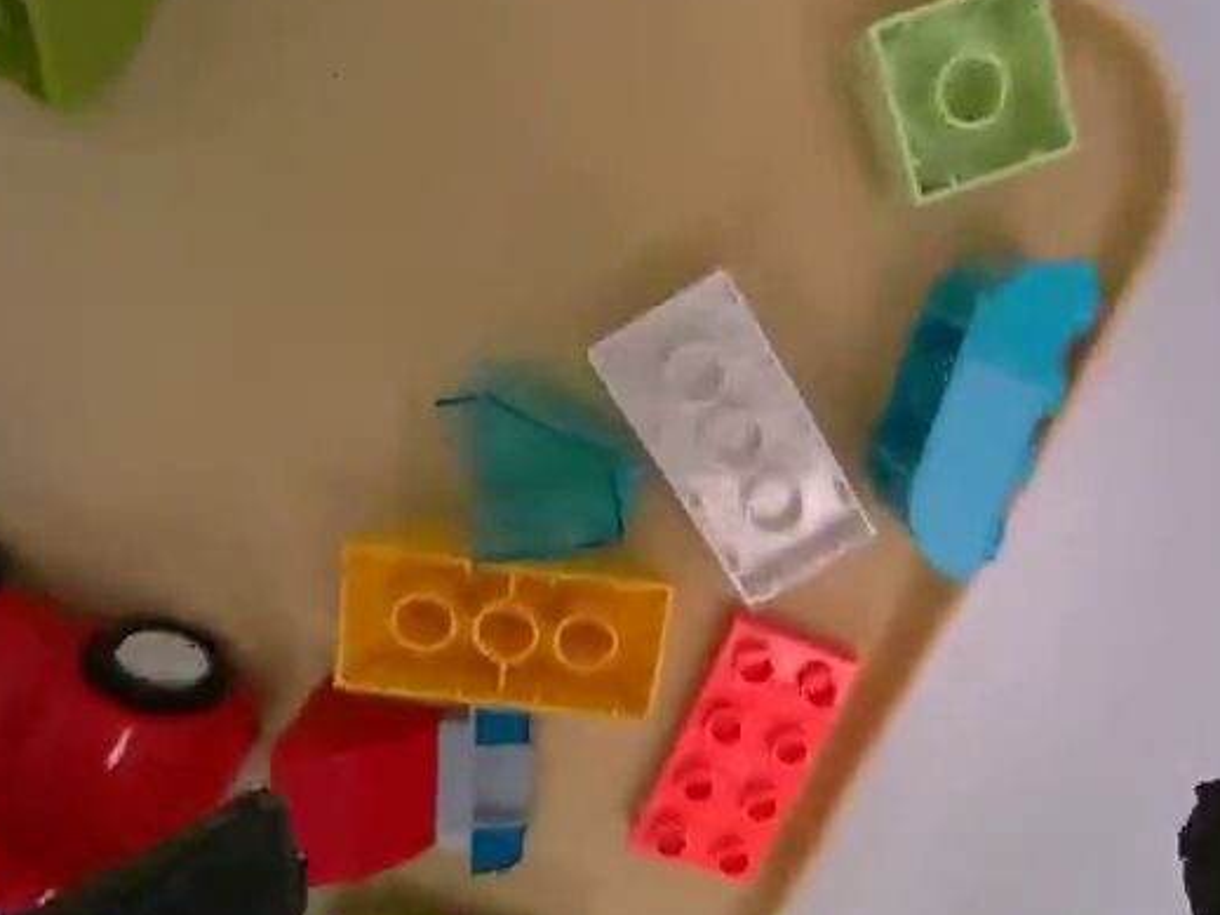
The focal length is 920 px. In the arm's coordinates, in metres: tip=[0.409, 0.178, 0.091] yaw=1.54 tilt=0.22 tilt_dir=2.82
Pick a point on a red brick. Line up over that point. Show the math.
Red brick: pixel (741, 746)
Spot straight below the gripper: (713, 550)
Gap right in the image ≈ 0.006 m
Gap up in the image ≈ -0.048 m
Image right, in the arm's axes = (cos(yaw), sin(yaw)) = (cos(1.54), sin(1.54)) = (0.031, 1.000)
Image up, in the arm's axes = (-sin(yaw), cos(yaw)) = (-1.000, 0.031)
Move = gap right × image right + gap up × image up = 0.006 × (0.031, 1.000) + (-0.048) × (-1.000, 0.031) = (0.048, 0.005) m
Target = tip + move = (0.409, 0.178) + (0.048, 0.005) = (0.457, 0.183) m
Distance to move = √(0.048² + 0.005²) = 0.048 m
Lined up before moving (within 0.02 m)? 0.048 ≥ 0.02, so no
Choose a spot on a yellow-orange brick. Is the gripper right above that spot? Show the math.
Yellow-orange brick: pixel (504, 629)
Spot straight below the gripper: (713, 550)
Gap right in the image ≈ -0.043 m
Gap up in the image ≈ -0.012 m
Image right, in the arm's axes = (cos(yaw), sin(yaw)) = (cos(1.54), sin(1.54)) = (0.031, 1.000)
Image up, in the arm's axes = (-sin(yaw), cos(yaw)) = (-1.000, 0.031)
Move = gap right × image right + gap up × image up = -0.043 × (0.031, 1.000) + (-0.012) × (-1.000, 0.031) = (0.011, -0.043) m
Target = tip + move = (0.409, 0.178) + (0.011, -0.043) = (0.420, 0.135) m
Distance to move = √(0.011² + (-0.043)²) = 0.044 m
Lined up (within 0.02 m)? 0.044 ≥ 0.02, so no
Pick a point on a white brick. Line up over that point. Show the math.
White brick: pixel (732, 436)
Spot straight below the gripper: (713, 550)
Gap right in the image ≈ 0.004 m
Gap up in the image ≈ 0.025 m
Image right, in the arm's axes = (cos(yaw), sin(yaw)) = (cos(1.54), sin(1.54)) = (0.031, 1.000)
Image up, in the arm's axes = (-sin(yaw), cos(yaw)) = (-1.000, 0.031)
Move = gap right × image right + gap up × image up = 0.004 × (0.031, 1.000) + 0.025 × (-1.000, 0.031) = (-0.025, 0.005) m
Target = tip + move = (0.409, 0.178) + (-0.025, 0.005) = (0.384, 0.183) m
Distance to move = √((-0.025)² + 0.005²) = 0.025 m
Lined up before moving (within 0.02 m)? 0.025 ≥ 0.02, so no
